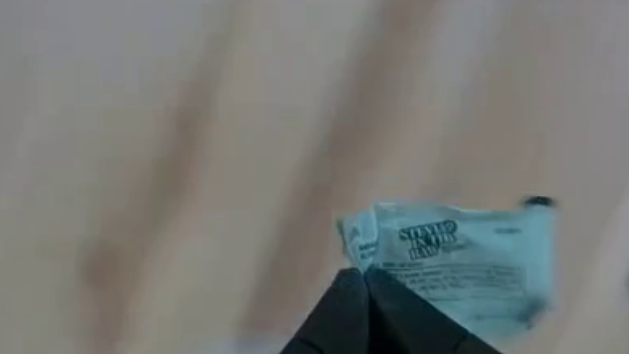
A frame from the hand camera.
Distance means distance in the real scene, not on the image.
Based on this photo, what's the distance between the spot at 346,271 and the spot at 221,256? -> roughly 8.4 centimeters
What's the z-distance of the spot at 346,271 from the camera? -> roughly 10.5 centimeters
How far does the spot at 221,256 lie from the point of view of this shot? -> roughly 17.9 centimeters
